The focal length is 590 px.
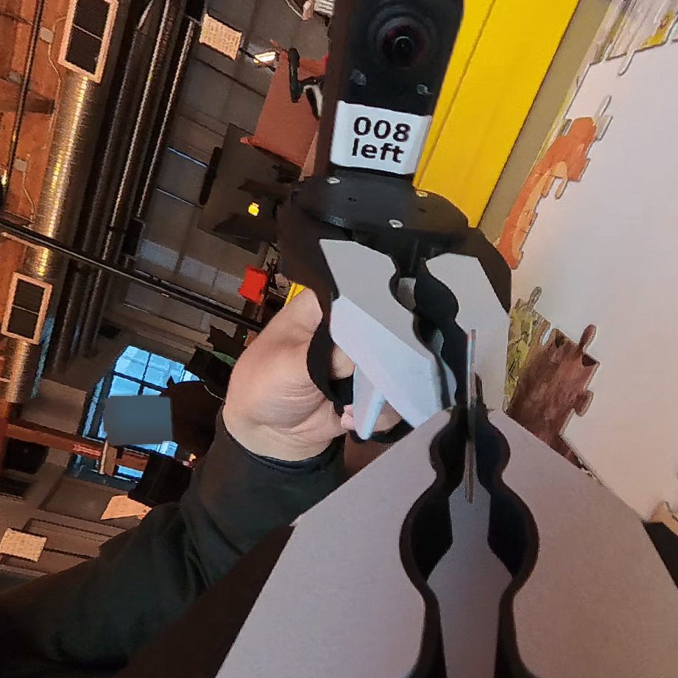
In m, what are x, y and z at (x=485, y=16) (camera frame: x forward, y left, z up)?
(0.397, -0.097, 0.190)

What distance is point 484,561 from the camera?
236 millimetres

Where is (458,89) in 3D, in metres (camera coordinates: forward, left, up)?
(0.406, -0.082, 0.151)

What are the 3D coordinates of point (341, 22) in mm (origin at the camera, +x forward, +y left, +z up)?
(248, -7, 109)

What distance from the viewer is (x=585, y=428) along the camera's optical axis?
0.20 m

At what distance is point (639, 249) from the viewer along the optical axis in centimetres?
21.7

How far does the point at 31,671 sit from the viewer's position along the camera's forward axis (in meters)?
0.44

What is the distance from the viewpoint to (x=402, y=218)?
0.851ft

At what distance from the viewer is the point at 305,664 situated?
6.9 centimetres

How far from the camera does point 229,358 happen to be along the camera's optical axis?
4266mm

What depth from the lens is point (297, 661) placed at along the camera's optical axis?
70 millimetres

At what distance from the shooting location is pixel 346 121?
0.27 meters
